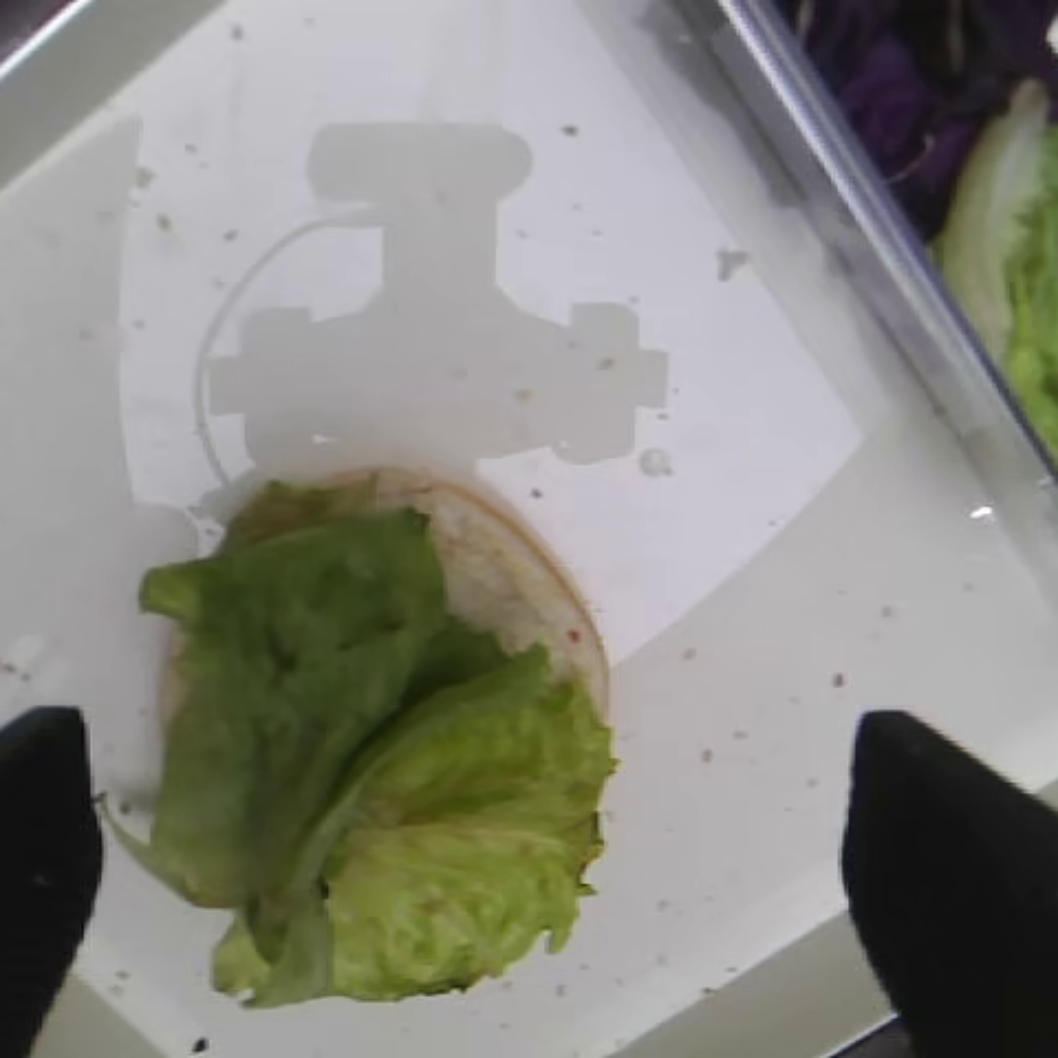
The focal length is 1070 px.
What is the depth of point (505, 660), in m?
0.209
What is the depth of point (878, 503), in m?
0.223
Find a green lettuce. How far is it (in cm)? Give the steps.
Position in the image: (382, 787)
Endpoints: (165, 878), (507, 657)
Size in pixels = sqrt((507 - 165)^2 + (878 - 657)^2) = 407 px
Physical size ≈ 8.0 cm
Depth = focal length * physical size / size in pixels = 1070 * 8.0 / 407 = 21.0 cm
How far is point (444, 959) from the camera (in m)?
0.223
